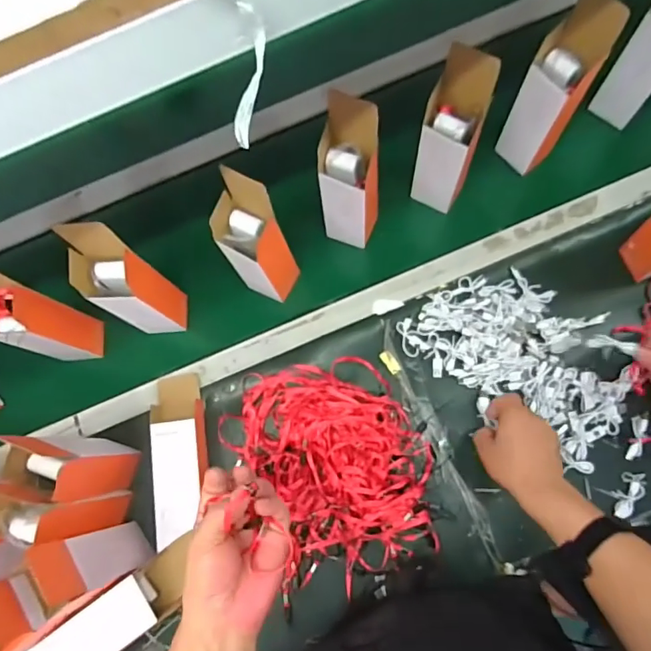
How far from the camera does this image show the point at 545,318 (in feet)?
2.37

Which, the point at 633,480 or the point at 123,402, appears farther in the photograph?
the point at 123,402

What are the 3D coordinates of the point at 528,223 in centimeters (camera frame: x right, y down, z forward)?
(31.1, -15.2, 76.8)

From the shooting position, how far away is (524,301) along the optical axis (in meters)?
0.73

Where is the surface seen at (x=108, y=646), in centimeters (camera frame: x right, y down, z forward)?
(-29.3, 43.5, 64.1)

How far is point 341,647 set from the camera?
40.1 centimetres

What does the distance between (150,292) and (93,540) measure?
1.036 feet

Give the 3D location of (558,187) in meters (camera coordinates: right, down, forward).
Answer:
(0.416, -0.241, 0.901)

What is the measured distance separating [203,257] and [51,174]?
0.42 meters

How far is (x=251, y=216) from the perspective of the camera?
0.63m

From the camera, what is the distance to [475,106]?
60.9cm

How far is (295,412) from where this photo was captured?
69.6 cm

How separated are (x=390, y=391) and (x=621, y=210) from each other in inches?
17.24

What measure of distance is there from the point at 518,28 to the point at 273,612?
3.181 ft

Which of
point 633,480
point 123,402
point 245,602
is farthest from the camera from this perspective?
point 123,402

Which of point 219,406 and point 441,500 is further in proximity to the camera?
point 219,406

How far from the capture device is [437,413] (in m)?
0.71

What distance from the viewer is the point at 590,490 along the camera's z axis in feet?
2.18

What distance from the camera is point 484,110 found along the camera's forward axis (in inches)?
23.91

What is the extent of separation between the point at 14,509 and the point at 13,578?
76mm

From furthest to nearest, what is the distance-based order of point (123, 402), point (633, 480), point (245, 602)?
point (123, 402), point (633, 480), point (245, 602)

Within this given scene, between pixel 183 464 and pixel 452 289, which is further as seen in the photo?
pixel 452 289

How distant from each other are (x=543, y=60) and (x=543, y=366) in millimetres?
390
